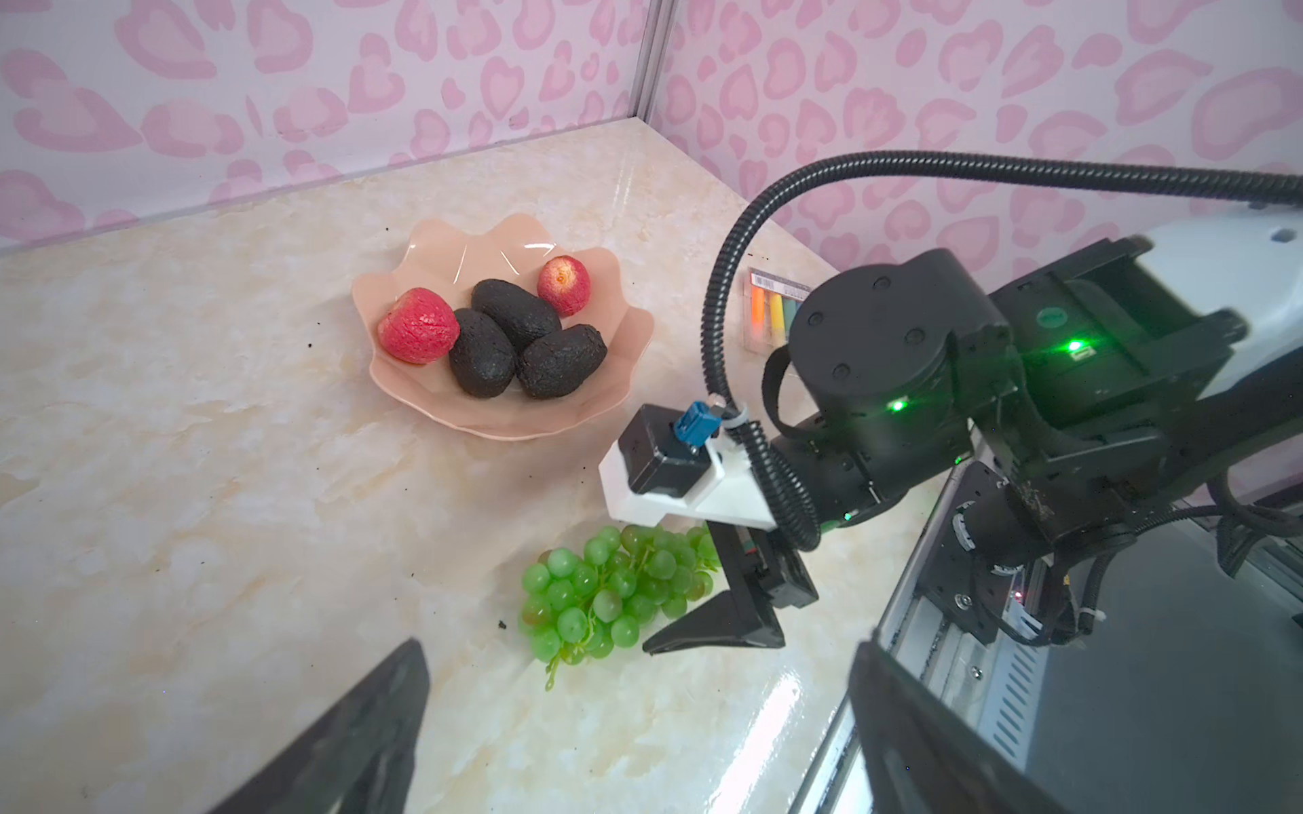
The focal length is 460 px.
Kindly provide the distance between the strawberry seen at column 418, row 326 and the small red-yellow fruit seen at column 564, row 283. In m, please. Somewhere around 0.141 m.
In the real world, how wide is the small red-yellow fruit? In m, please. Close to 0.052 m.
How do the small red-yellow fruit and the strawberry compare, which is closer to the camera? The closer one is the strawberry.
